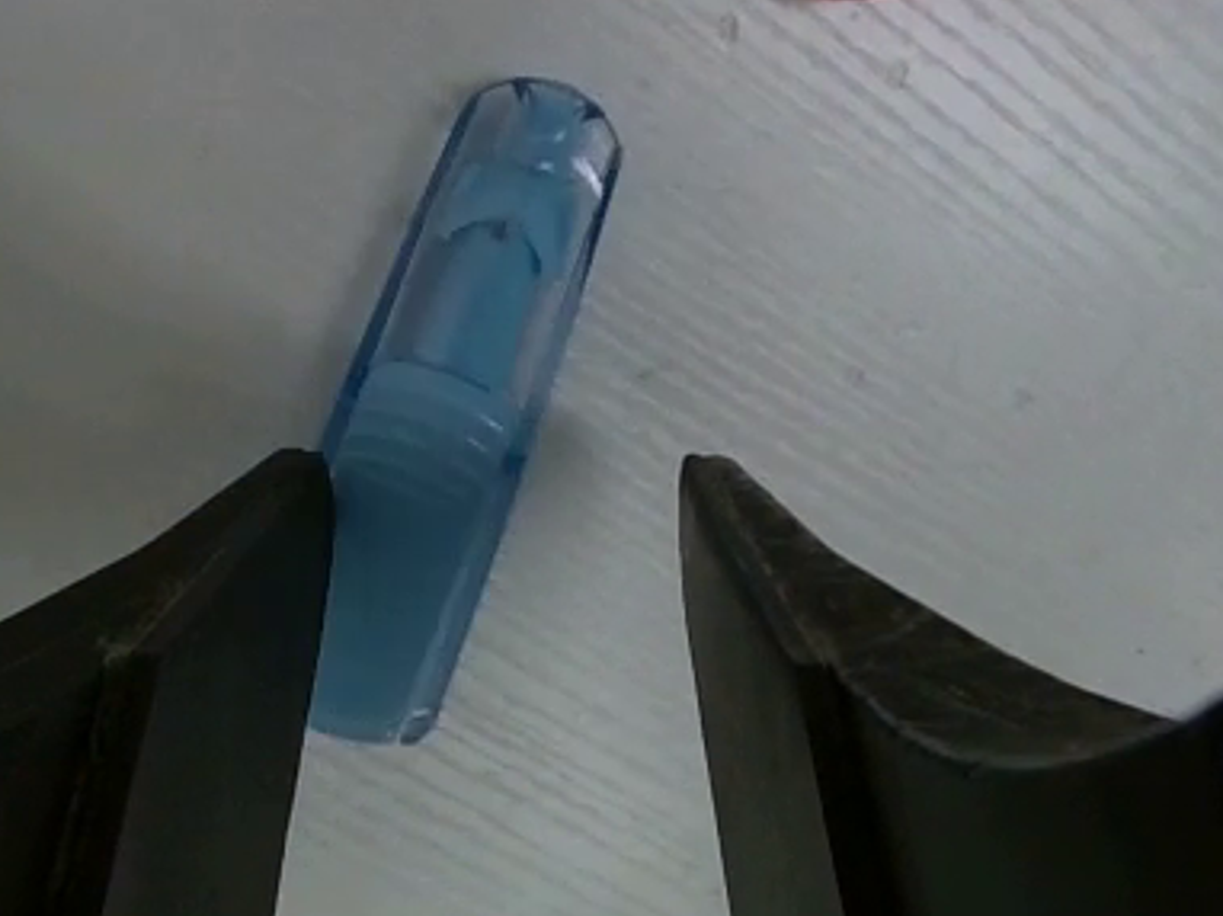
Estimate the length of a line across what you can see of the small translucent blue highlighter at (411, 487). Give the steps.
Physical size ≈ 8.4 cm
Opposite edges: (330, 733), (548, 80)
Size in the image = √((548 − 330)² + (733 − 80)²) = 688 px
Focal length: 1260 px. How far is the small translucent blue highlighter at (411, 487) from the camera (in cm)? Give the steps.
Distance = focal length × physical size / size in the image = 1260 × 8.4 / 688 = 15.4 cm
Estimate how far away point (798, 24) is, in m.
0.162
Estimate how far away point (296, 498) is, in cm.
13.0
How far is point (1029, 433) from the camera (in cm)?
18.2
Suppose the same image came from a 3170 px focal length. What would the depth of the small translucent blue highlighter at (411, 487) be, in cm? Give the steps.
Distance = focal length × physical size / size in the image = 3170 × 8.4 / 688 = 38.7 cm
